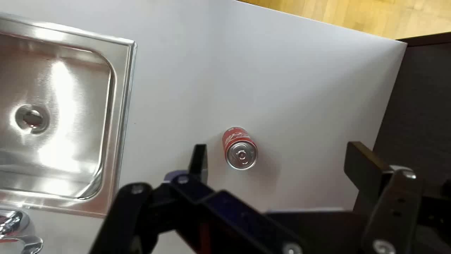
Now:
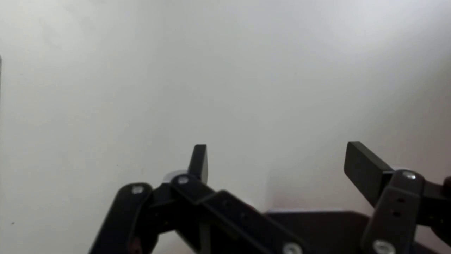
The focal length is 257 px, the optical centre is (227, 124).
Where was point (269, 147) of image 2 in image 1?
[257, 103]
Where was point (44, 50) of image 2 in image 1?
[157, 43]
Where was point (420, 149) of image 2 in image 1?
[331, 113]
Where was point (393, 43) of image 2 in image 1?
[326, 59]
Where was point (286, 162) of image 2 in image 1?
[265, 111]
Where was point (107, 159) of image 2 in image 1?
[181, 99]
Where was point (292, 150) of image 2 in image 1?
[268, 106]
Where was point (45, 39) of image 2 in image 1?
[158, 38]
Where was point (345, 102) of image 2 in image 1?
[298, 85]
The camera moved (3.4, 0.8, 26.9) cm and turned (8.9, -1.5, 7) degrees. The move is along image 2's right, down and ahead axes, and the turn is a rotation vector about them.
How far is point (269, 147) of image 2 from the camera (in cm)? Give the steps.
Match in image 1: (257, 103)
Lens distortion: small
Corrected for the turn = (257, 103) rotated by (-8.9, 1.5, -7) degrees = (263, 139)
Parallax in y = 139 - 147 = -8 px, too small to triangulate
Estimated depth ~ 25.2 cm
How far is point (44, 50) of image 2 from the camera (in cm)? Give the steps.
Match in image 1: (157, 43)
Lens distortion: small
Corrected for the turn = (157, 43) rotated by (-8.9, 1.5, -7) degrees = (160, 94)
Parallax in x = 160 - 44 = 116 px
Pixels from centre = 160 - 227 = -67 px
Depth = (focal length * move right - pixels from centre * move ahead) / parallax = (257 * 3.4 - (-67) * 26.9) / 116 = (873.8 - (-1802.3)) / 116 = 2676.1 / 116 = 23.1 cm
